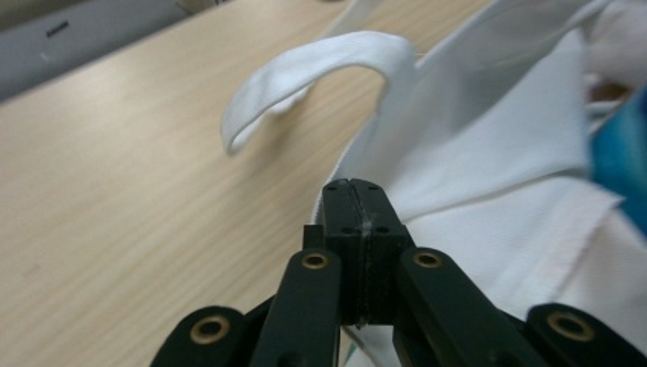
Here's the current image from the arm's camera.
[request] Quick one: pixel x=194, y=101 or pixel x=466, y=208, which is farther out from the camera?
[reply] pixel x=194, y=101
[request] Quick one: pixel x=260, y=314 or pixel x=278, y=228, which is farther out from the camera?
[reply] pixel x=278, y=228
[request] Quick one: pixel x=360, y=320 or pixel x=26, y=329, which is farther out from the camera?
[reply] pixel x=26, y=329
[request] What's the distance between pixel x=260, y=314 and pixel x=278, y=228 in metres?
[reply] 0.136m
[request] the depth at pixel x=157, y=219 in metres?
[reply] 0.213m
[request] What's the spatial distance between pixel x=194, y=101 and pixel x=360, y=320 in metres?
[reply] 0.251m
[request] How far is pixel x=157, y=219 away from pixel x=26, y=329 in metres?
[reply] 0.086m
